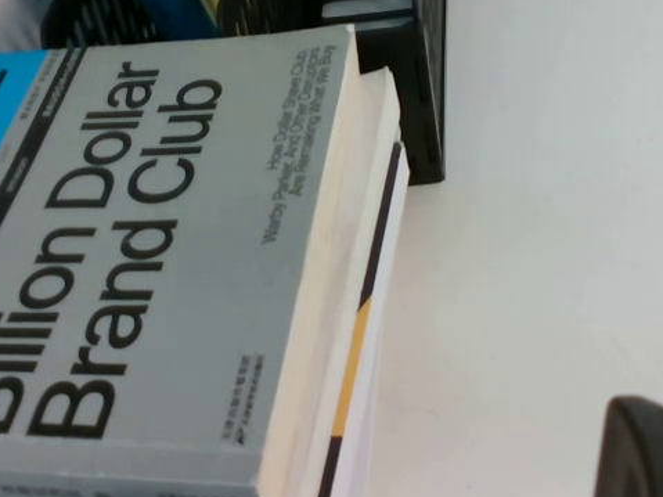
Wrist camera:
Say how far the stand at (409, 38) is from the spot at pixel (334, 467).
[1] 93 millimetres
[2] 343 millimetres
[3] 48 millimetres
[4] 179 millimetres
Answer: [4]
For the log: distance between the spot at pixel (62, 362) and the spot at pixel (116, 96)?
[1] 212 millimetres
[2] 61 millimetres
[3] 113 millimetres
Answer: [3]
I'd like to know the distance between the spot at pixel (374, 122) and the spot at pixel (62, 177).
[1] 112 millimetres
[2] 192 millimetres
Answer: [1]
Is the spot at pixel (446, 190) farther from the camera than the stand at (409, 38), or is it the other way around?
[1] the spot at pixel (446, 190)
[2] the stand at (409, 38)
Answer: [1]
